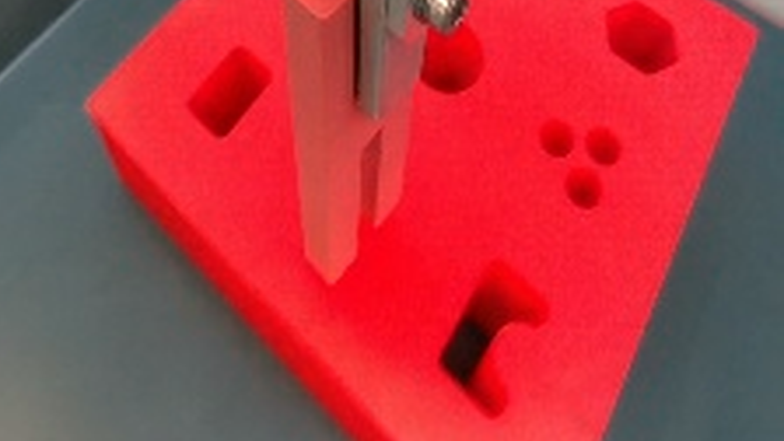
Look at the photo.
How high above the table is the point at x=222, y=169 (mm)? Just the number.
49
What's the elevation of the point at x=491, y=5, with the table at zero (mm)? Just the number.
50
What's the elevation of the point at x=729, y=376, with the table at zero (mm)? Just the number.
0
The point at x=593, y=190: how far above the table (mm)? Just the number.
46
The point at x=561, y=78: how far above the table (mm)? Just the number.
50
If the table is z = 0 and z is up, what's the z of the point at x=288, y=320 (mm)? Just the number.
50
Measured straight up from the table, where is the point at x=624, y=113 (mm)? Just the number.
50
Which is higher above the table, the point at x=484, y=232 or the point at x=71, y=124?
point at x=484, y=232
